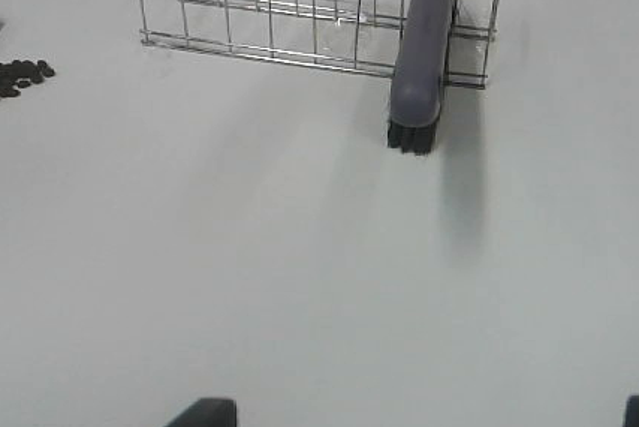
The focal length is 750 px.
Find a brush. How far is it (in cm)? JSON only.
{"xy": [424, 35], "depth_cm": 47.6}
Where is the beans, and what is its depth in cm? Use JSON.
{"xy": [8, 75], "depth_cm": 59.7}
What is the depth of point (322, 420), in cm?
40.8
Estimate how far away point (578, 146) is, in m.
0.597
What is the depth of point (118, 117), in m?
0.576
